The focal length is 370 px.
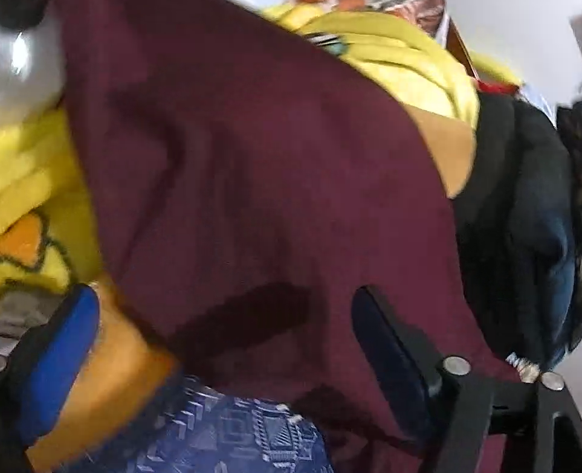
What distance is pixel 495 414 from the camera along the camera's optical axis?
0.067m

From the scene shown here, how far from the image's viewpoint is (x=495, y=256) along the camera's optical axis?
0.335 meters

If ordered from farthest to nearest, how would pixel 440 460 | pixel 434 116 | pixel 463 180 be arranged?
pixel 463 180 → pixel 434 116 → pixel 440 460

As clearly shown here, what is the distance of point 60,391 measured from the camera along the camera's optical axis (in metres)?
0.073

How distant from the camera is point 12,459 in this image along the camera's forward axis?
0.131 feet

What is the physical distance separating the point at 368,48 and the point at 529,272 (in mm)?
261

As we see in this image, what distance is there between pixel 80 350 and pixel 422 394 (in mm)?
85

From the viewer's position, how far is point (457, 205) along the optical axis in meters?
0.337

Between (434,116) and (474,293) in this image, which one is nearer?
(434,116)

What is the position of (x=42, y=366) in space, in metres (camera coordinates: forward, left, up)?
(0.066, 0.053, -0.031)

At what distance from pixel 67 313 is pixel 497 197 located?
361 mm

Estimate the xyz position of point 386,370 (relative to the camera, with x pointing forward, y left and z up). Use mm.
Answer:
(92, -26, -35)

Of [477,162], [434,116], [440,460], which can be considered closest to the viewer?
[440,460]

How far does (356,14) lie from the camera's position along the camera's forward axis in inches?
11.60

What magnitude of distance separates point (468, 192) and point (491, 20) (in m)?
1.273

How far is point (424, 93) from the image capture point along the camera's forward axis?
0.264 m

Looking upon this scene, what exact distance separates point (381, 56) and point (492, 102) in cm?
24.0

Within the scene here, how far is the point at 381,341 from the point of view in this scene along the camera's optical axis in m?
0.095

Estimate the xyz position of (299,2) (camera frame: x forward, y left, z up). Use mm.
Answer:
(391, -21, 282)

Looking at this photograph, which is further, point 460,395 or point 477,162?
point 477,162

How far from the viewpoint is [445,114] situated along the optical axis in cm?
27.3

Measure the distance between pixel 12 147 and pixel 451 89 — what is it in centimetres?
32.6

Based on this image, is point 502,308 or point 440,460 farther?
point 502,308
